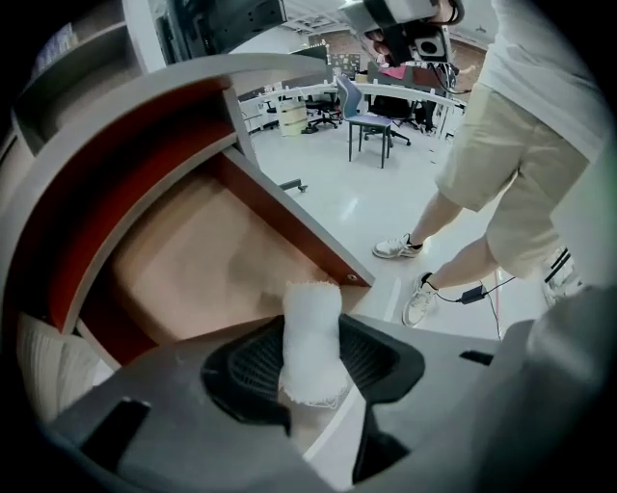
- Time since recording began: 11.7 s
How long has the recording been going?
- 11.7 s
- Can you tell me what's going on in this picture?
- A gripper holds a white, soft-looking roll near an open, empty wooden drawer in an office or lab, with a person in shorts standing nearby and chairs in the background.
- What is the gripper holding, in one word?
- Roll
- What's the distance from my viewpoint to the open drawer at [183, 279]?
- Approximately 4.5 inches
